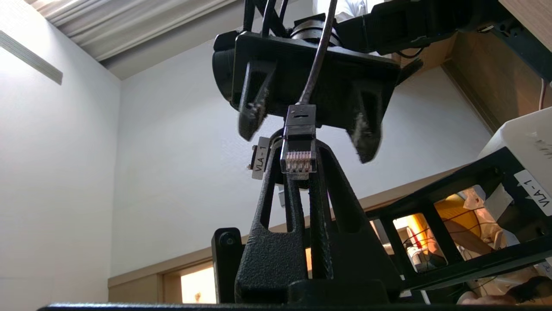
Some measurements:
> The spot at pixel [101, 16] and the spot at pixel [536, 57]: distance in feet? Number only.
8.6
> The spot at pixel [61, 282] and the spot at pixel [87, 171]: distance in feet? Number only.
2.4
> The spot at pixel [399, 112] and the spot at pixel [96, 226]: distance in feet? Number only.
6.8
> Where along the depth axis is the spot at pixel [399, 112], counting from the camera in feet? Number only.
5.5
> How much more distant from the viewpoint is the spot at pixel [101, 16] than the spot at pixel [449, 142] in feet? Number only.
2.0
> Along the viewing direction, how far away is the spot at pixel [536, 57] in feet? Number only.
1.4
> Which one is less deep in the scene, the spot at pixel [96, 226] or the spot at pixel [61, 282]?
spot at pixel [61, 282]
